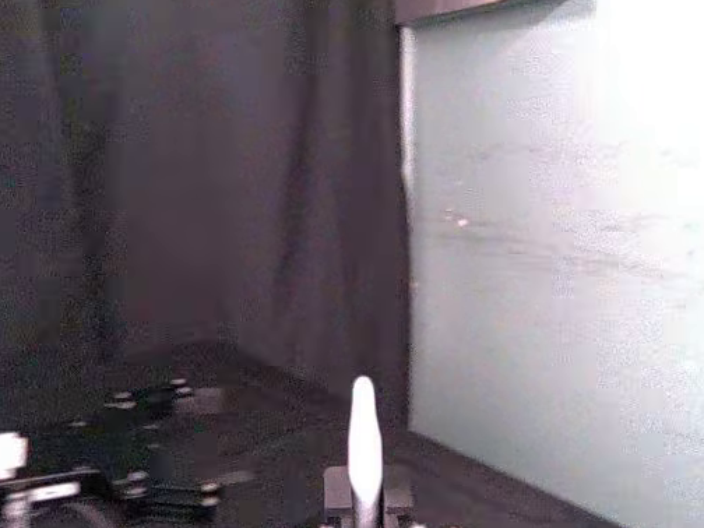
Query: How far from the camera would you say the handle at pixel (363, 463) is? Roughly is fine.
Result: 15 cm.
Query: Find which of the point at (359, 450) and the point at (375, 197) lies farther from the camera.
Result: The point at (375, 197).
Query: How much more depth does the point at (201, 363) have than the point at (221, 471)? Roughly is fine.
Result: 24 cm.
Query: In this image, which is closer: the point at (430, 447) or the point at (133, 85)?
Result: The point at (430, 447).
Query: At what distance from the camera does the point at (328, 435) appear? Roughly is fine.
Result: 56 cm.
